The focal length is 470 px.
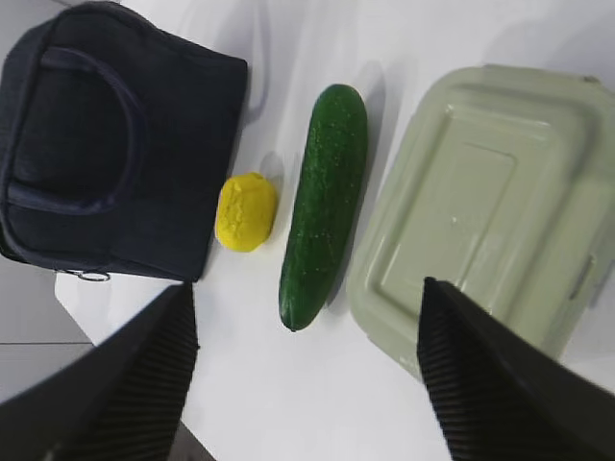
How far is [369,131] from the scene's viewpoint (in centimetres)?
34.2

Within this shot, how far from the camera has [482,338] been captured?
0.288 ft

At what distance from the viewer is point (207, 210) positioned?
0.46m

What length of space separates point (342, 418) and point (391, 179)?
17.0 centimetres

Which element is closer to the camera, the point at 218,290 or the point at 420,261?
the point at 420,261

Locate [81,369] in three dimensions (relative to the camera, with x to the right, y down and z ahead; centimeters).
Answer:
(-3.8, 2.6, 7.9)

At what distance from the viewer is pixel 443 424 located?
10.5 centimetres

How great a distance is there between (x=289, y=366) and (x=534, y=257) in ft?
0.75

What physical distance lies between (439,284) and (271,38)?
0.40m

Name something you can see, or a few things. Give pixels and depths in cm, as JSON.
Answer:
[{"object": "lunch box", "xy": [481, 210], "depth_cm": 20.1}]

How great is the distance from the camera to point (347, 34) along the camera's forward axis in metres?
0.38

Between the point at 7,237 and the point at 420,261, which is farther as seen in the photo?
the point at 7,237

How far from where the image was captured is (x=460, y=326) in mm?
93

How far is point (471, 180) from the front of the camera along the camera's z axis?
0.681 feet

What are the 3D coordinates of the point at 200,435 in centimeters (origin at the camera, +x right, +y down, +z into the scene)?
(-10.1, 20.5, 43.8)

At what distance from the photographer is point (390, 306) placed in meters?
0.23

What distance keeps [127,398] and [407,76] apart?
0.29 meters

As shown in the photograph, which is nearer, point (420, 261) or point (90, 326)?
point (420, 261)
